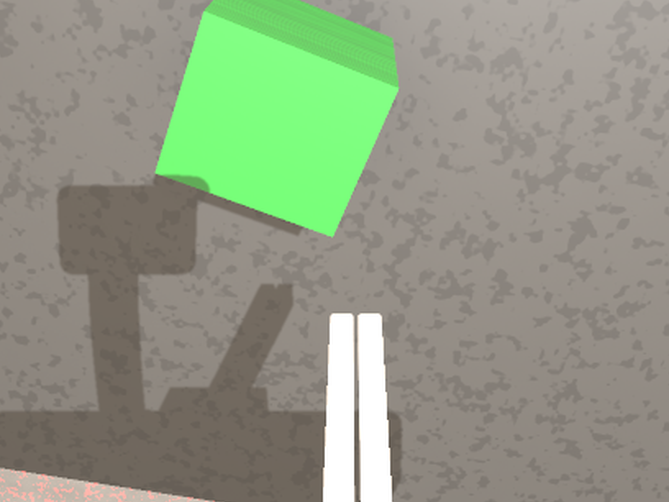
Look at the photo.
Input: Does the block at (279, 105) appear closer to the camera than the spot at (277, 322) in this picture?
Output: Yes
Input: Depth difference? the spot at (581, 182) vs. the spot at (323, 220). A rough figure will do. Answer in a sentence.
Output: Measured from the camera, the spot at (581, 182) sits behind the spot at (323, 220) by 5 cm.
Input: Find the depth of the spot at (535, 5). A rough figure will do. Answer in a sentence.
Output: Relative to the camera, the spot at (535, 5) sits at a depth of 23 cm.
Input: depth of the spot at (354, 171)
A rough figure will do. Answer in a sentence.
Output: The image puts the spot at (354, 171) at a depth of 21 cm.
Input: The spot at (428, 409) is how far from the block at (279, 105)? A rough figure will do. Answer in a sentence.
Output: A string stretched from the block at (279, 105) to the spot at (428, 409) would measure 16 cm.
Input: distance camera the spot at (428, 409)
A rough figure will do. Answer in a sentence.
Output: Measured from the camera, the spot at (428, 409) is 31 cm away.
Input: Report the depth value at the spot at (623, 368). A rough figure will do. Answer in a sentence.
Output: In this image, the depth of the spot at (623, 368) is roughly 30 cm.
